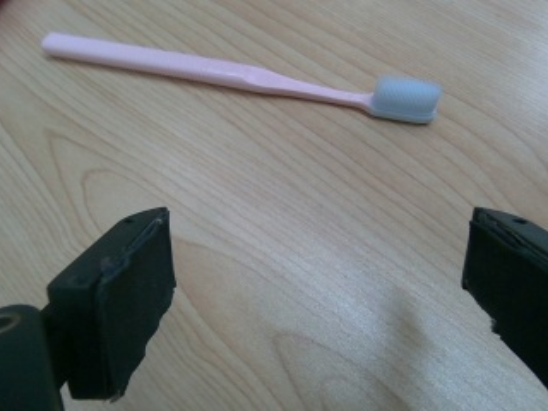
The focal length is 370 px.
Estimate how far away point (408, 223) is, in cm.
14.1
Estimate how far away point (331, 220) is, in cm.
14.2
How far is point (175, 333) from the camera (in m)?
0.122
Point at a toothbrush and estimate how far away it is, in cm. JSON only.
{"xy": [403, 98], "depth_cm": 15.5}
